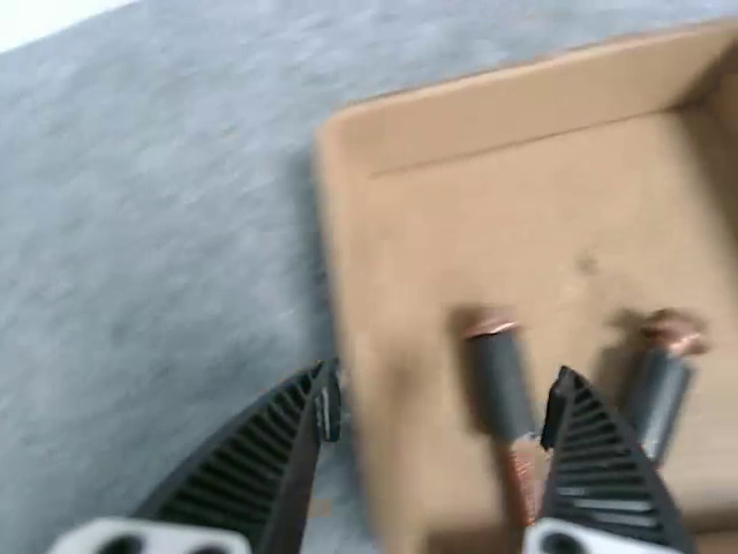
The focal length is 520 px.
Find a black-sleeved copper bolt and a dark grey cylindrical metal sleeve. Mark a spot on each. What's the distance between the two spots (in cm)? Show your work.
Black-sleeved copper bolt: pixel (503, 398), depth ≈ 16.8 cm
Dark grey cylindrical metal sleeve: pixel (660, 387), depth ≈ 15.8 cm
Gap across the image ≈ 4.5 cm
Depth gap = 16.8 − 15.8 = 1.0 cm
Straight-line distance = √(gap across the image² + depth gap²) = √(4.5² + 1.0²) = 4.6 cm
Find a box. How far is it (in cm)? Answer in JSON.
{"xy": [562, 187], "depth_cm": 20.3}
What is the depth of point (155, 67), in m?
0.27
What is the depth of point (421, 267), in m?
0.20
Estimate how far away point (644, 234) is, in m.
0.19
